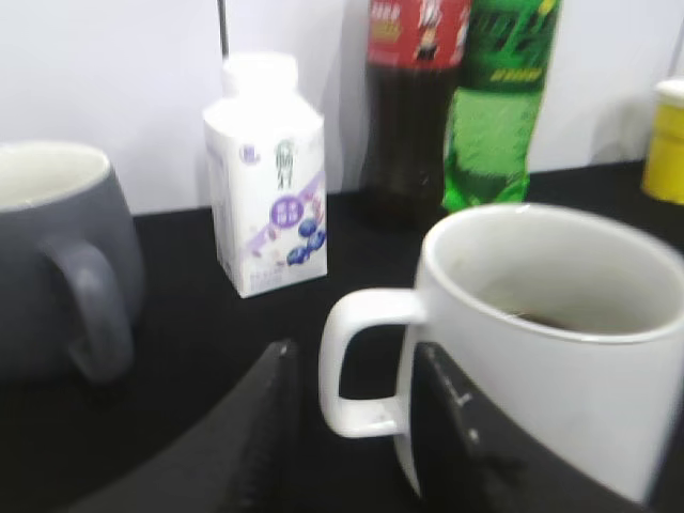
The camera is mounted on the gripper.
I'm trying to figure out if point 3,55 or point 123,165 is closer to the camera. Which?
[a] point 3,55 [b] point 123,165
a
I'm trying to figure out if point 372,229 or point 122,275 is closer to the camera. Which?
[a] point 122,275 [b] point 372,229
a
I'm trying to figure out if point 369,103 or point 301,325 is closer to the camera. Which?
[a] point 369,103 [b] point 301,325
b
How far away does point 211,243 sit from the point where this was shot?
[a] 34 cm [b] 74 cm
a
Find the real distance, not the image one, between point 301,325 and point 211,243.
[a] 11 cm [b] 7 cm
a
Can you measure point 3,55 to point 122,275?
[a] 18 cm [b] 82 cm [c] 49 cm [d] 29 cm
a
